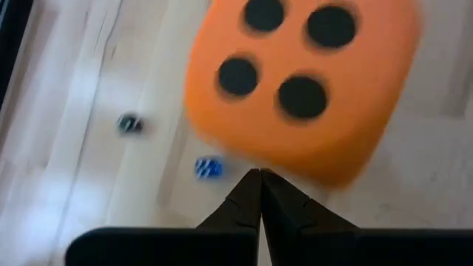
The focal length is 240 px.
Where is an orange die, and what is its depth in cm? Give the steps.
Position in the image: (299, 65)
Edge pixels: (200, 31), (396, 102)
Span in the image = √((396 - 200)² + (102 - 31)²) = 208 px
Real span ≈ 7.3 cm
Depth = focal length × real span / span in the image = 240 × 7.3 / 208 = 8.4 cm
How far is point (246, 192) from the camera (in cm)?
7.9
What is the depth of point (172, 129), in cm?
18.9
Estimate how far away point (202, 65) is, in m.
0.091
